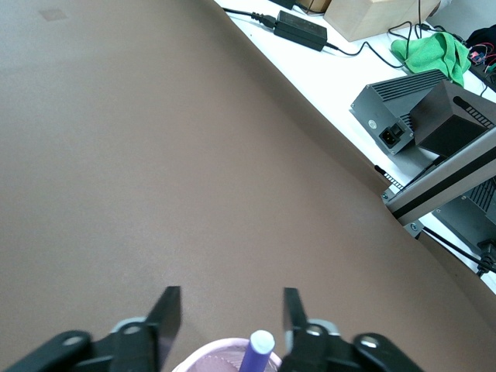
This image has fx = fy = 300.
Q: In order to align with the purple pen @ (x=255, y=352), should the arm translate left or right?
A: Right
